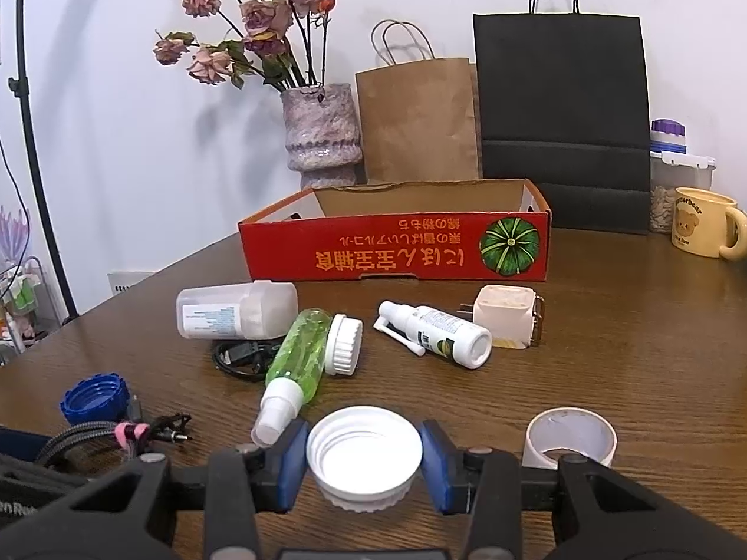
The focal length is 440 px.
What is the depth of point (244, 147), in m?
0.884
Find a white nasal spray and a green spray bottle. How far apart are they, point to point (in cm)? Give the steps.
White nasal spray: pixel (437, 334), depth ≈ 29.5 cm
Green spray bottle: pixel (298, 361), depth ≈ 27.1 cm
Difference across the image ≈ 9.2 cm
Depth difference = 29.5 − 27.1 = 2.4 cm
Straight-line distance = √(difference across the image² + depth difference²) = √(9.2² + 2.4²) = 9.5 cm
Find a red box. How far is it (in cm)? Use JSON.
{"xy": [398, 249], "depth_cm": 43.4}
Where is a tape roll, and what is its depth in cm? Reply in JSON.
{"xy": [571, 437], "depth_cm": 20.0}
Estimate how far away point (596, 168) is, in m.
0.534
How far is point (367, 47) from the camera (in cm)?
68.6
